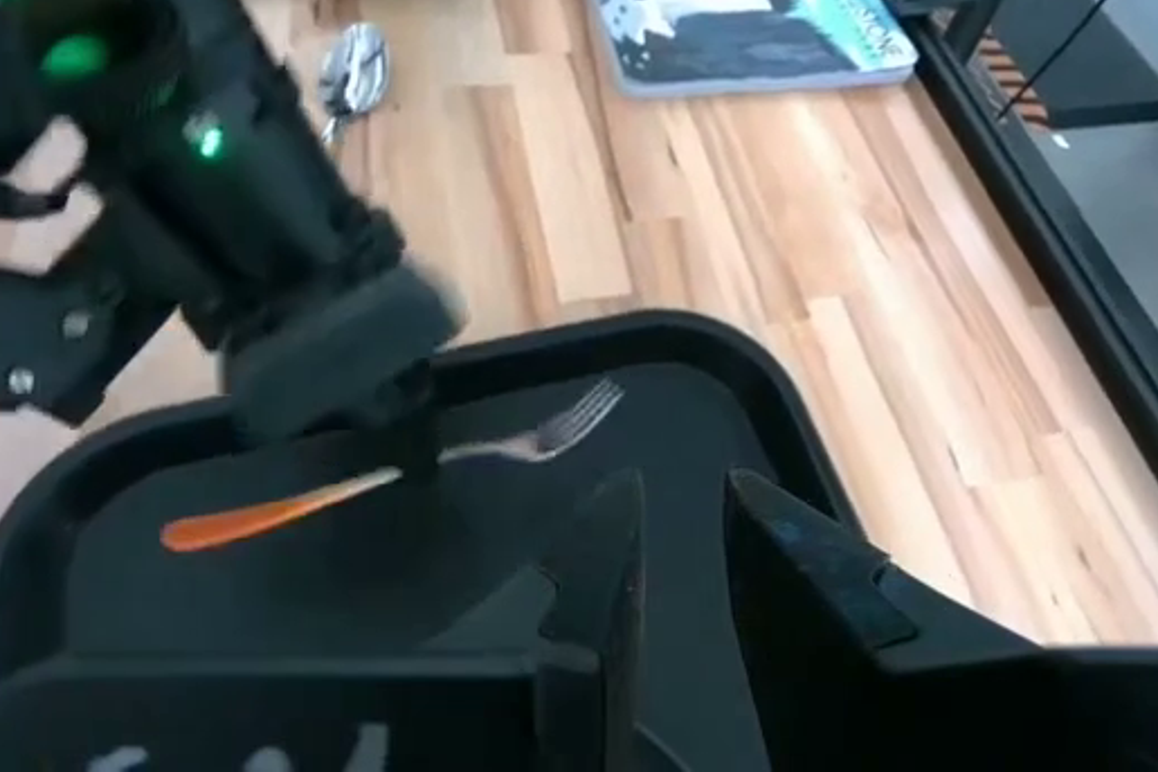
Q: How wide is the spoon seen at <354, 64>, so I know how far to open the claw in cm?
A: 4.1
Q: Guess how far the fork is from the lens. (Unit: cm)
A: 36.6
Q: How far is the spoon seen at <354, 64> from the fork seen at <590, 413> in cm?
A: 27.3
